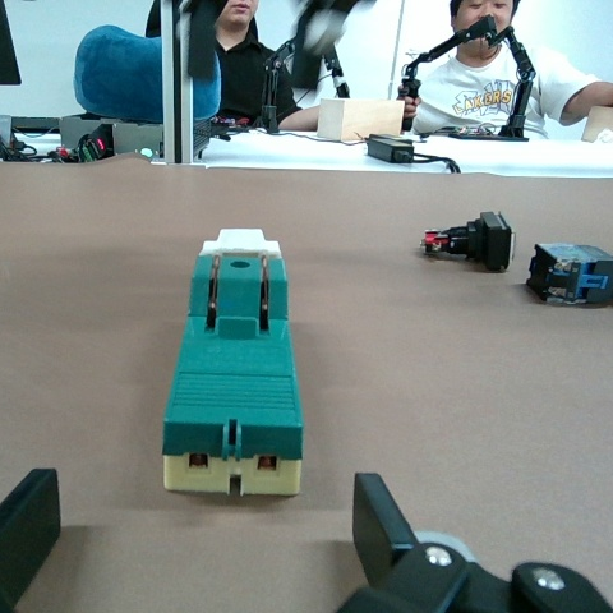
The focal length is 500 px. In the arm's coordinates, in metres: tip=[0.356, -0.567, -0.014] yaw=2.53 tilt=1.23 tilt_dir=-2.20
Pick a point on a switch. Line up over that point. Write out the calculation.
Switch: at (235, 383)
Spot straight below the gripper: (207, 499)
Offset right in the picture ≈ 0.008 m
Offset up in the picture ≈ 0.018 m
Picture right, in the arm's axes = (cos(yaw), sin(yaw)) = (cos(2.53), sin(2.53)) = (-0.819, 0.574)
Picture up, in the arm's axes = (-sin(yaw), cos(yaw)) = (-0.574, -0.819)
Move = offset right × picture right + offset up × picture up = 0.008 × (-0.819, 0.574) + 0.018 × (-0.574, -0.819) = (-0.017, -0.010) m
Goal = tip + move = (0.356, -0.567) + (-0.017, -0.010) = (0.339, -0.577) m
Length of the move = √((-0.017)² + (-0.010)²) = 0.01972 m
Already lined up (within 0.02 m)? 0.01972 < 0.02, so yes
